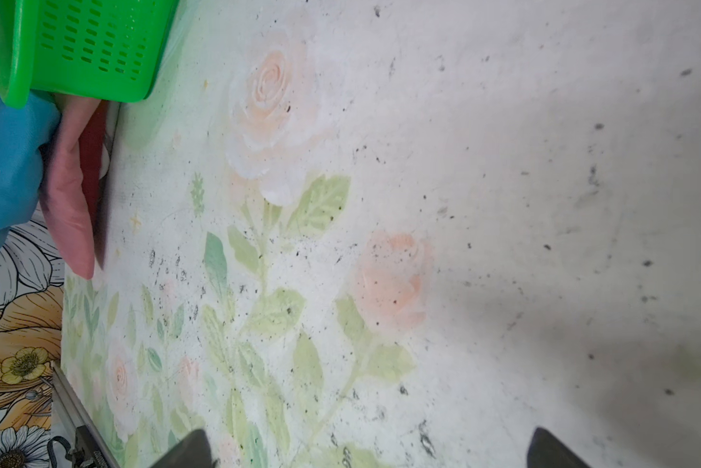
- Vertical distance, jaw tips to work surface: 5.5 cm
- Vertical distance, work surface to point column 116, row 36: 4.0 cm
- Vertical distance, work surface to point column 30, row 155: 7.5 cm
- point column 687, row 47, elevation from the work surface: 0.0 cm
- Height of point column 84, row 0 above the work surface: 6.4 cm
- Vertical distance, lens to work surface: 13.1 cm
